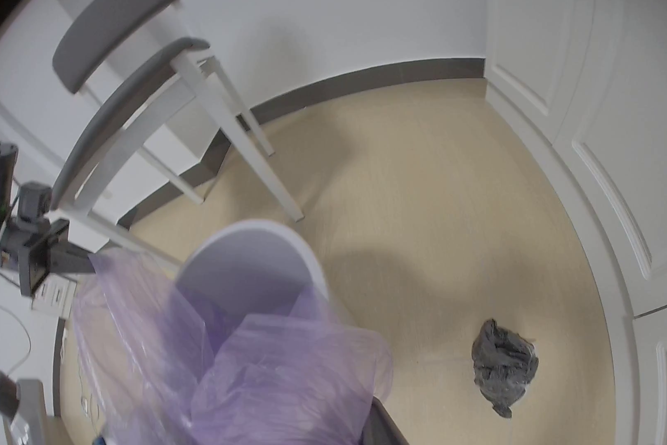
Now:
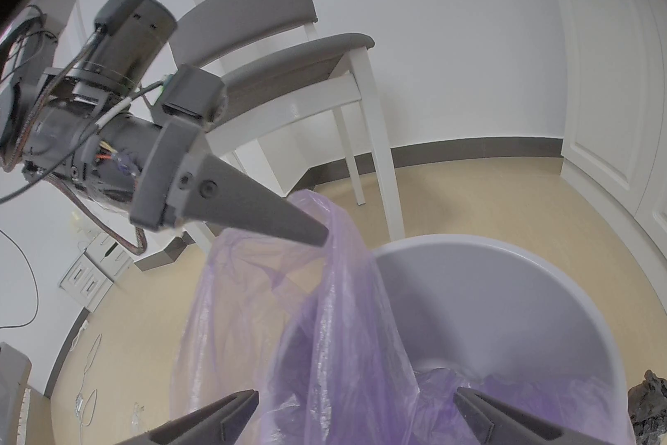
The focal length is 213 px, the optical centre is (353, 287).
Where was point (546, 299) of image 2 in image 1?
[305, 266]
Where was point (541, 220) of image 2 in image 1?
[445, 150]
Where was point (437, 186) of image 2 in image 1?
[344, 123]
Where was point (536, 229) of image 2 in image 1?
[436, 161]
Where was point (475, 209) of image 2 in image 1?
[377, 144]
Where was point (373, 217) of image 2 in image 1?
[280, 167]
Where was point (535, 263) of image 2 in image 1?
[289, 240]
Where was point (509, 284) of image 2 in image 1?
[289, 254]
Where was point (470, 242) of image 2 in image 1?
[253, 227]
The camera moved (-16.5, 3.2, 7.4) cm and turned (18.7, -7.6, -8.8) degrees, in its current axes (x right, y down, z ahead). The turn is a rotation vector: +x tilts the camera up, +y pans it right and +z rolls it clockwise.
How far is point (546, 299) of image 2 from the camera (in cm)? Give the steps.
In image 1: (305, 266)
Lens distortion: too large to triangulate
Depth by eye ≈ 12.5 cm
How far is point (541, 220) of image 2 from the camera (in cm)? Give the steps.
In image 1: (445, 150)
Lens distortion: too large to triangulate
Depth by eye ≈ 45.4 cm
